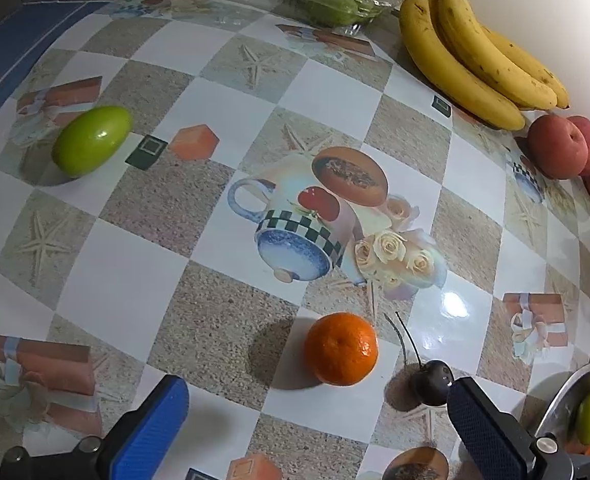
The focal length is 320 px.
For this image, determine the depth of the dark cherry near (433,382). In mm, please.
152

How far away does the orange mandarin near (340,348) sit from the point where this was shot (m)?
0.14

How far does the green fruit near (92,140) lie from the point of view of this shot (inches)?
6

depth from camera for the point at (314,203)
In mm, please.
193

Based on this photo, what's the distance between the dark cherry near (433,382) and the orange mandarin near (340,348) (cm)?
7

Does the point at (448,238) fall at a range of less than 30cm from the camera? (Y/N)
Y

